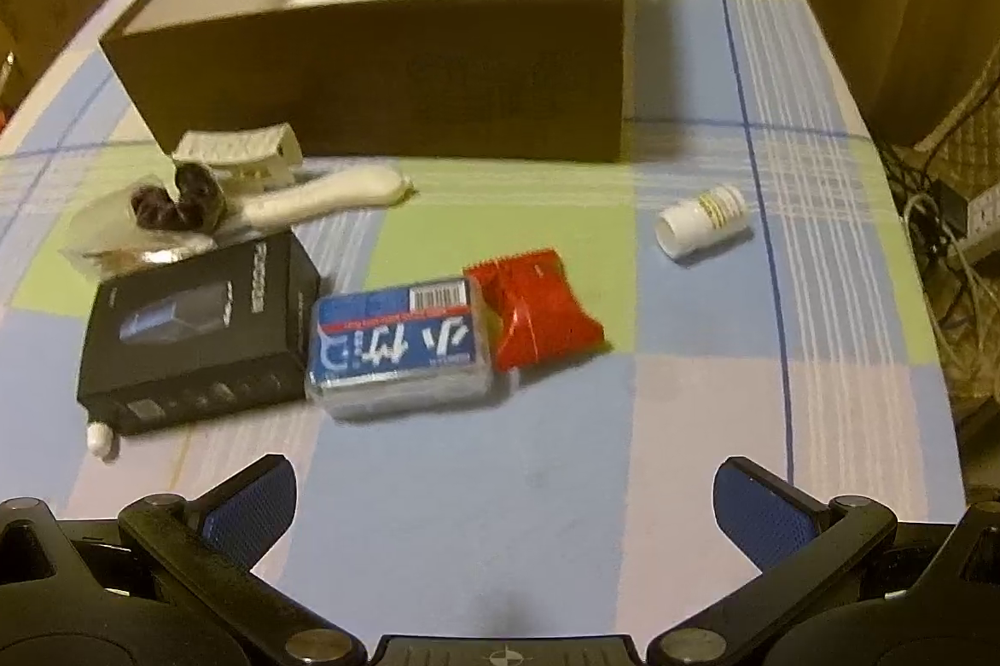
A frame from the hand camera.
[request] If the camera image is displayed rotated a half-turn, which side, left or right, would the white bottle near (703,221) be on relative to the blue tissue pack near (404,350)?
[reply] left
[request] If the image were rotated a full 360 degrees, which side would the black shaver box near (199,333) be on, left or right?
[reply] left
[request] Excluding the object nearer the left edge of the view, which one remains, the white bottle near (703,221) or the red packet near (537,306)?
[reply] the white bottle
